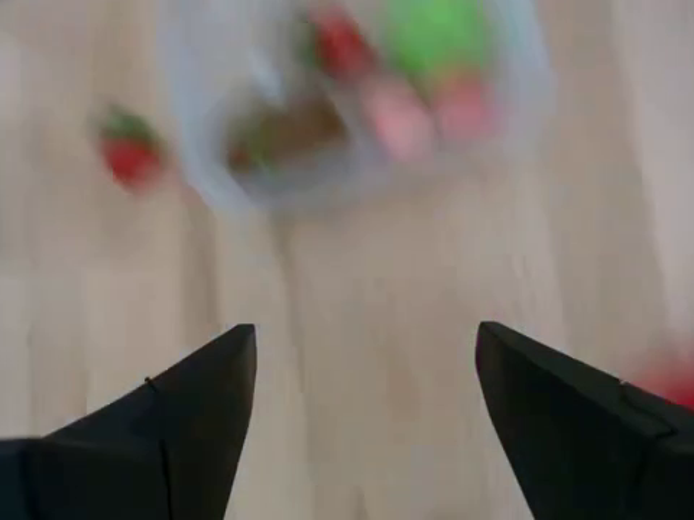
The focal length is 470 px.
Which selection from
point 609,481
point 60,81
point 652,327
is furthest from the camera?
point 60,81

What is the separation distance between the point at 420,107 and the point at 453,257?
0.081 meters

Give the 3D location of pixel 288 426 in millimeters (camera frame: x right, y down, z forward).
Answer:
(-33, 94, 262)

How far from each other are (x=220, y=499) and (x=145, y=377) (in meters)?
0.225

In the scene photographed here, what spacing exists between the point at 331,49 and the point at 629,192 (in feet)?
0.558

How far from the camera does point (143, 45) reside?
11.91 inches

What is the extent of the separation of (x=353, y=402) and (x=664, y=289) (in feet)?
0.546

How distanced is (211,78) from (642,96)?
0.797 feet

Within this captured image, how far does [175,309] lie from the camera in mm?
280

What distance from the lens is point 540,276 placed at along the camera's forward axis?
248mm

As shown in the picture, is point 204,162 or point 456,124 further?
point 204,162

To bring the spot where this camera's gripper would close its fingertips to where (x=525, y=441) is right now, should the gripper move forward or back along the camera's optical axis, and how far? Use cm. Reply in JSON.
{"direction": "back", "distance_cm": 2.4}

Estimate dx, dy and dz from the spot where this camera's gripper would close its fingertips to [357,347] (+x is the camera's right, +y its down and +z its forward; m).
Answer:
(0.001, 0.029, 0.150)

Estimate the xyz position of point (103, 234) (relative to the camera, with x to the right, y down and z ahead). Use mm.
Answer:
(-158, -16, 294)

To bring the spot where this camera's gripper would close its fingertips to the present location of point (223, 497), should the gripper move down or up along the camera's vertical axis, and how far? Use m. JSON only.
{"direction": "down", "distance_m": 0.023}

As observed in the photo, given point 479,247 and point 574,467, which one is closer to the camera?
point 574,467

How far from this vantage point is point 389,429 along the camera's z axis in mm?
253

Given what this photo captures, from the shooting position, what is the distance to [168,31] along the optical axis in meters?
0.300

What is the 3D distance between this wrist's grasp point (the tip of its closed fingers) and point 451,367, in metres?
0.155

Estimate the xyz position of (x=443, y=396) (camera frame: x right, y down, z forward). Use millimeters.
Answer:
(50, 72, 250)

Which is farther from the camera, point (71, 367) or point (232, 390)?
point (71, 367)

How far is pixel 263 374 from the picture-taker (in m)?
0.267

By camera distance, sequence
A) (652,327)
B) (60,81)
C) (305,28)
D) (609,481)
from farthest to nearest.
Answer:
(60,81)
(305,28)
(652,327)
(609,481)

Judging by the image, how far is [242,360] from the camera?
0.090 metres

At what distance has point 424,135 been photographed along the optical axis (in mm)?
246

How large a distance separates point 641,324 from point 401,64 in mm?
177

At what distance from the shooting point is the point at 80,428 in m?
0.059
